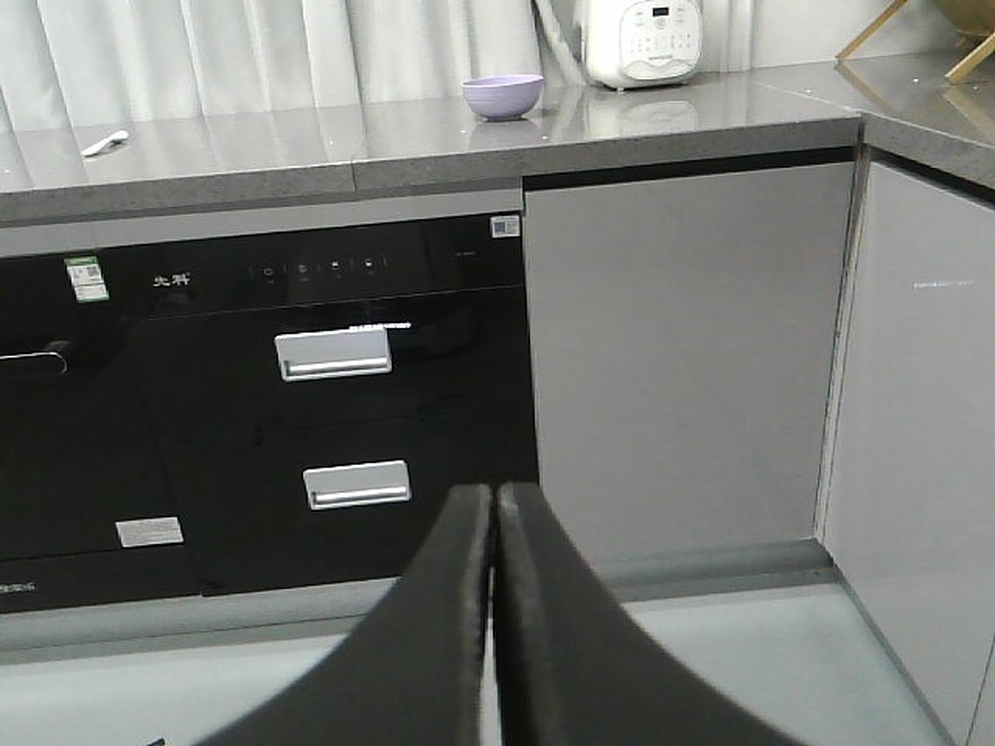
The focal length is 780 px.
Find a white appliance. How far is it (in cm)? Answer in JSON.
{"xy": [644, 42], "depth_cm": 139.5}
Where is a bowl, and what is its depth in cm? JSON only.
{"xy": [502, 97], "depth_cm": 121.0}
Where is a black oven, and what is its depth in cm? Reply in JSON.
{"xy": [316, 379], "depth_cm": 119.0}
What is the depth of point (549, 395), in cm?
121.9
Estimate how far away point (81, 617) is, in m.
1.373
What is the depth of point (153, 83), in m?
1.598
